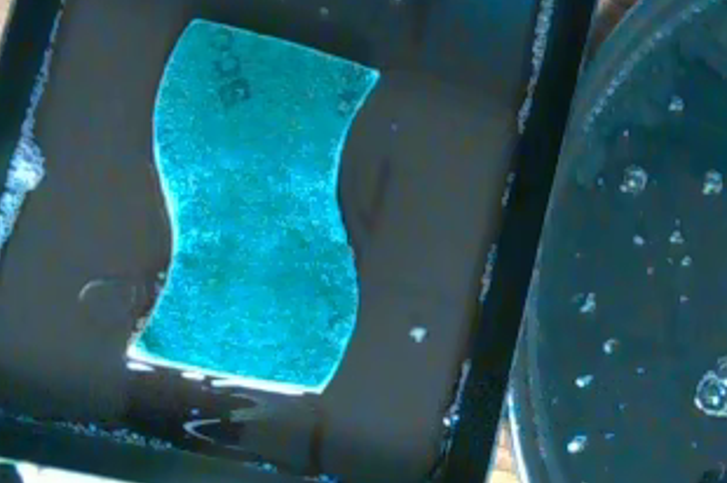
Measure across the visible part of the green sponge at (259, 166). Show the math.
Actual span ≈ 12.2 cm
Endpoints: (241, 376), (270, 38)
Span in the image = √((270 − 241)² + (376 − 38)²) = 339 px
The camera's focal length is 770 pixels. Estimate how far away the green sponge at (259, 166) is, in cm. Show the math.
Depth = focal length × actual span ÷ span in the image = 770 × 12.2 ÷ 339 = 27.7 cm
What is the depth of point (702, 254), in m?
0.311
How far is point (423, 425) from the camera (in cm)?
29.1
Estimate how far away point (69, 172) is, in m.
0.269
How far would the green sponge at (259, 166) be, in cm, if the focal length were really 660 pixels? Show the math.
Depth = focal length × actual span ÷ span in the image = 660 × 12.2 ÷ 339 = 23.8 cm
